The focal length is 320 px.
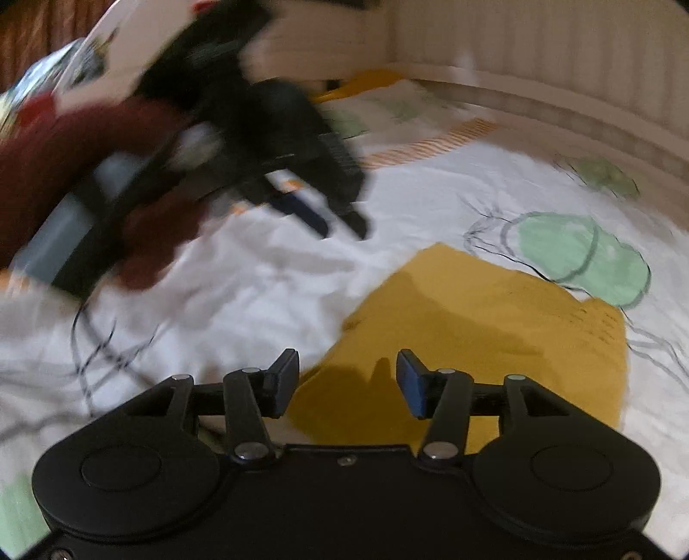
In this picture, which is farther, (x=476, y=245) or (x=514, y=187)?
(x=514, y=187)

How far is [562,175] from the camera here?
61.2cm

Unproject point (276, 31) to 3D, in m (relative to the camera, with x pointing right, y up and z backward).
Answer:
(-0.230, 0.812, -0.788)

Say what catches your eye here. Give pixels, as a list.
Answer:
- garment (487, 328)

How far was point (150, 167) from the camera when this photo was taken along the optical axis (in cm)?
10.5

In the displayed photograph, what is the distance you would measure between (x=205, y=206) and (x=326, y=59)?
112.4cm

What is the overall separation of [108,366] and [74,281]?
122 mm

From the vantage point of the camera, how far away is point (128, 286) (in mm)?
123

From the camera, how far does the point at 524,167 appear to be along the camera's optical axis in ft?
2.089

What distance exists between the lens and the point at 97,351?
19.1cm

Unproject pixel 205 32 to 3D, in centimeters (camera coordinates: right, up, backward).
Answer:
(-6.2, 10.9, -9.8)

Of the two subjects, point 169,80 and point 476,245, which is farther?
point 476,245

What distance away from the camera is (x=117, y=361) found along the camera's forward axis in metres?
0.193

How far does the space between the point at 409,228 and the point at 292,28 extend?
93.0 centimetres

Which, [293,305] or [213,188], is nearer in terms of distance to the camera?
[213,188]

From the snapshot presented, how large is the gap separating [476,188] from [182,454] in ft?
1.883

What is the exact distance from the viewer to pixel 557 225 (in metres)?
0.410

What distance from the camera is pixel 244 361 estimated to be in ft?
0.687
